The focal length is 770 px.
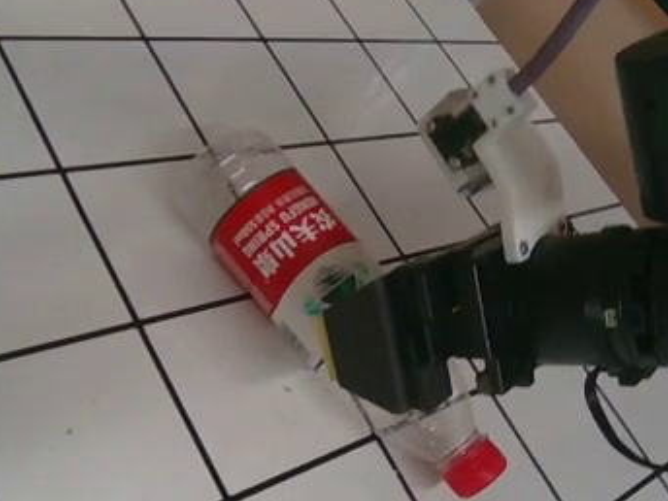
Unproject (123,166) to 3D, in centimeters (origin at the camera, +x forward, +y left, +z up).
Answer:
(44.0, 12.0, 4.8)

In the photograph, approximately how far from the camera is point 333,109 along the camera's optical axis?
0.575 m

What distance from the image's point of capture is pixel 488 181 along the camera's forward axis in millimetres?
332

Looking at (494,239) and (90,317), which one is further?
(90,317)

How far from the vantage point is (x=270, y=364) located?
1.336 feet

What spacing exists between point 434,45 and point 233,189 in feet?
1.035

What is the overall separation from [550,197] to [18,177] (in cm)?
26.4

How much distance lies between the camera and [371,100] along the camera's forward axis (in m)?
0.609

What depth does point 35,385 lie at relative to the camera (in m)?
0.334

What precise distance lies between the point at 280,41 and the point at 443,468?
348 millimetres

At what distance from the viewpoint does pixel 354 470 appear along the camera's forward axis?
0.392 meters

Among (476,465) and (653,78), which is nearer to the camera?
(653,78)

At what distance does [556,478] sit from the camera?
1.517 ft

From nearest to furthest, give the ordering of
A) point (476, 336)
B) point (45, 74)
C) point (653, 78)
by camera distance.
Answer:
1. point (653, 78)
2. point (476, 336)
3. point (45, 74)

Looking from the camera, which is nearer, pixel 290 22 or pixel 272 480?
pixel 272 480

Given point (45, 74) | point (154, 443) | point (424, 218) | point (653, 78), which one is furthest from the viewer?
point (424, 218)

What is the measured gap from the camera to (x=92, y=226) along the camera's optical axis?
40.3 centimetres

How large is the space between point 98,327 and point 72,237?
54mm

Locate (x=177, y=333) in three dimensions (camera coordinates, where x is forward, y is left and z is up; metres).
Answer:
(0.389, 0.080, -0.043)

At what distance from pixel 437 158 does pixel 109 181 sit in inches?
7.49

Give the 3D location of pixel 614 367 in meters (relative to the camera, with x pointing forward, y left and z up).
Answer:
(0.305, -0.110, -0.047)

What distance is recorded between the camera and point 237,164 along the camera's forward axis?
489 millimetres

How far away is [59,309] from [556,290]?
22.7 centimetres
